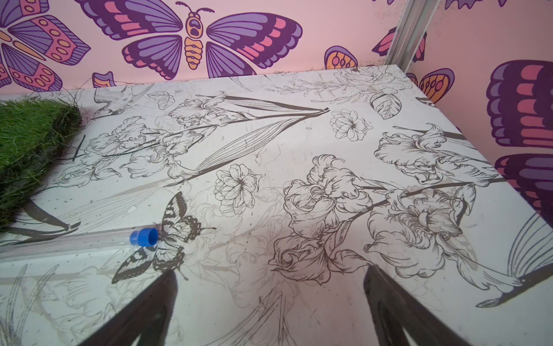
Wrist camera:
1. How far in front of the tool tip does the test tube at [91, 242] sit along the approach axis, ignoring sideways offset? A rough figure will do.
Looks like 8 centimetres.
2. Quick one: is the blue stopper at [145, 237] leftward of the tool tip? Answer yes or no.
yes
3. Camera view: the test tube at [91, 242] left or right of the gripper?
The test tube at [91, 242]? left.
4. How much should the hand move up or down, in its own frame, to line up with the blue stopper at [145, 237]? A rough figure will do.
Move the gripper 4 centimetres down.
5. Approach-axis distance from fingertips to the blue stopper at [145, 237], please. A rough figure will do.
That'd be 7 centimetres.
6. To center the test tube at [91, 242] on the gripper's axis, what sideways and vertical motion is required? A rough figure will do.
It's 18 centimetres left and 6 centimetres down.
